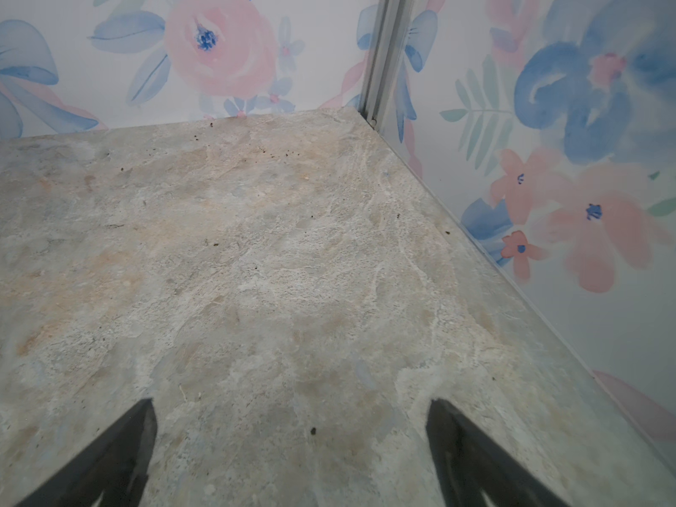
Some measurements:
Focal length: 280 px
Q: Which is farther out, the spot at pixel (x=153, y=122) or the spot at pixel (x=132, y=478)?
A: the spot at pixel (x=153, y=122)
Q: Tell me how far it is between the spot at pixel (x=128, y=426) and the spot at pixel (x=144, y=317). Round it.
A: 15 cm
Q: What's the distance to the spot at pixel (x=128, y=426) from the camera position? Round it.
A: 7 cm
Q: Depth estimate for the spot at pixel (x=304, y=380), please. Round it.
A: 19 cm
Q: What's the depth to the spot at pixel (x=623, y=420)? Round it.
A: 22 cm
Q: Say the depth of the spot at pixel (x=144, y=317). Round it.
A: 19 cm
